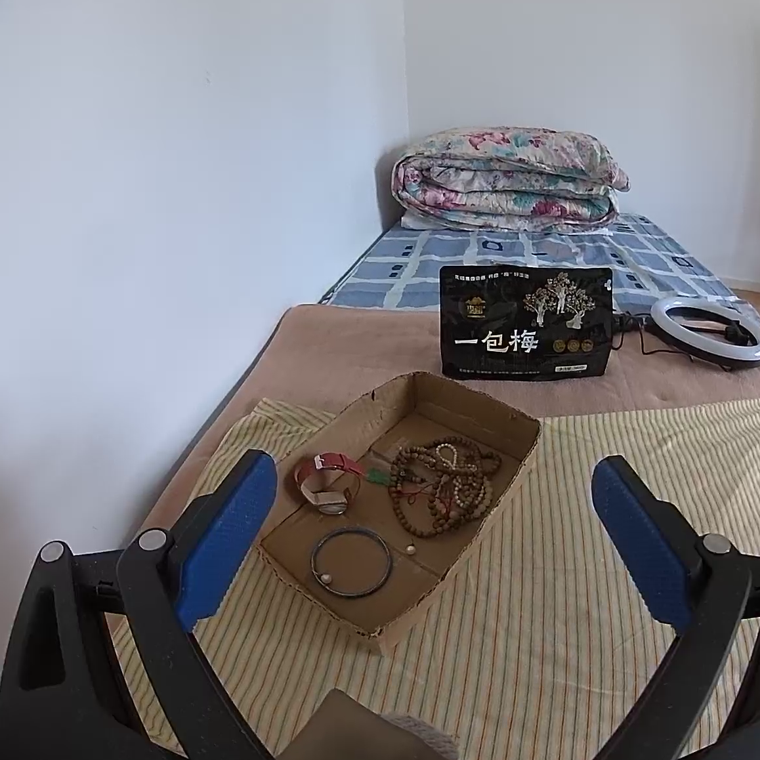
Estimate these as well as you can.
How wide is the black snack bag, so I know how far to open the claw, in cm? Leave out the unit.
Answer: 15.2
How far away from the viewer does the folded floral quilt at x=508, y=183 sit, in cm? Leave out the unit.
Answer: 115.0
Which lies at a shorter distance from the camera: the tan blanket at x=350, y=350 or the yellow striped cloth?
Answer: yellow striped cloth
